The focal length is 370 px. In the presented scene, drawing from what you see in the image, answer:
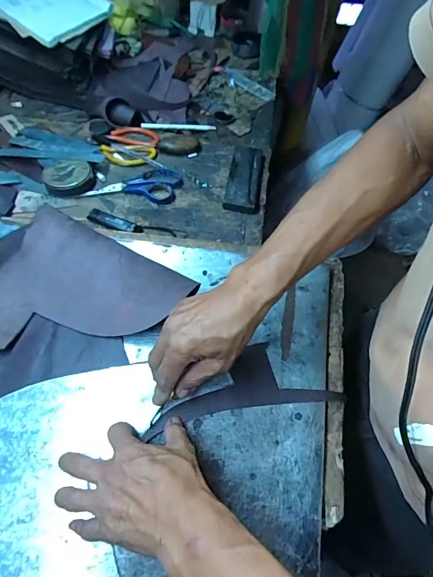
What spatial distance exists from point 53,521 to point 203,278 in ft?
1.00

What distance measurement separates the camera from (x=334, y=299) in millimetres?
480

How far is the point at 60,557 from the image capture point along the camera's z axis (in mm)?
336

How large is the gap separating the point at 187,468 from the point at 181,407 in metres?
0.11

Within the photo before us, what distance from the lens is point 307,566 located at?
1.103 ft

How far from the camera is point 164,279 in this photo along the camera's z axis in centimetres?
43.9

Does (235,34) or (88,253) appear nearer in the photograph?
(88,253)

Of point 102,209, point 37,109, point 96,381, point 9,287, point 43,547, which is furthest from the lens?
point 37,109

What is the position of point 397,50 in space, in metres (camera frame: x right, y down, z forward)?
(0.794, -1.041, 1.637)

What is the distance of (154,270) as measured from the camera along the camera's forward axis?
444 mm

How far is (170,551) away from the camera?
256 millimetres

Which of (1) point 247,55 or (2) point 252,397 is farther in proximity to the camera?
(1) point 247,55

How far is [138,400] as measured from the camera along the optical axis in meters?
0.41

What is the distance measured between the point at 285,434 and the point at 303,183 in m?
0.89

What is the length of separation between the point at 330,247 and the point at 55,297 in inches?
12.93

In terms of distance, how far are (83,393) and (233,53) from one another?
0.85 m

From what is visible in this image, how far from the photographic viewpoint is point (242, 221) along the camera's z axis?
0.59 metres

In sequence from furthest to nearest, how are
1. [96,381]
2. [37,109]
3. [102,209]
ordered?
[37,109] > [102,209] > [96,381]

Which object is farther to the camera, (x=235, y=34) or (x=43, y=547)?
(x=235, y=34)

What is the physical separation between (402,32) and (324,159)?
993mm

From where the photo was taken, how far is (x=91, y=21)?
26.60 inches

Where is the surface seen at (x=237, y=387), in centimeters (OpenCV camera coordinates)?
(2.3, 11.1, 42.0)

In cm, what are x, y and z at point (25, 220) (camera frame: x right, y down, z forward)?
(-28.5, -10.1, 55.7)
